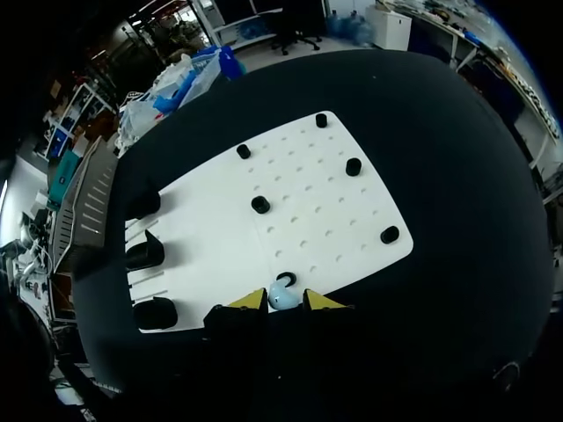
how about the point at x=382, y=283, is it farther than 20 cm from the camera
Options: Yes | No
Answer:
No
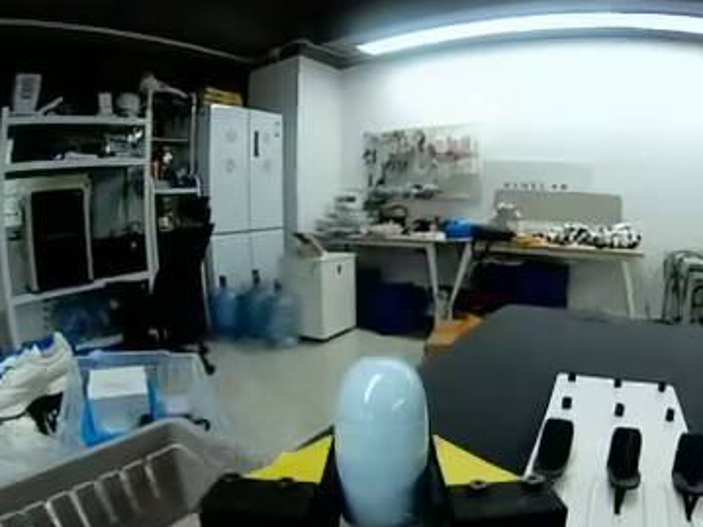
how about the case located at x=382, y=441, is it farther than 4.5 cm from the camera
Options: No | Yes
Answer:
Yes
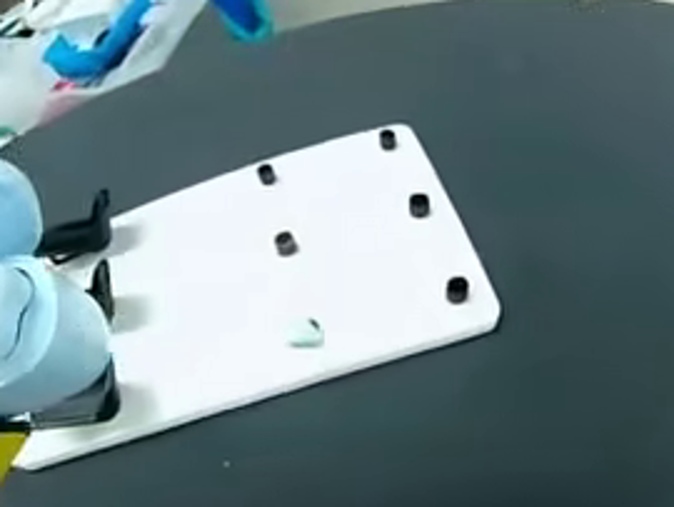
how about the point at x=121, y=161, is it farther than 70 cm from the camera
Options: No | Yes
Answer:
No
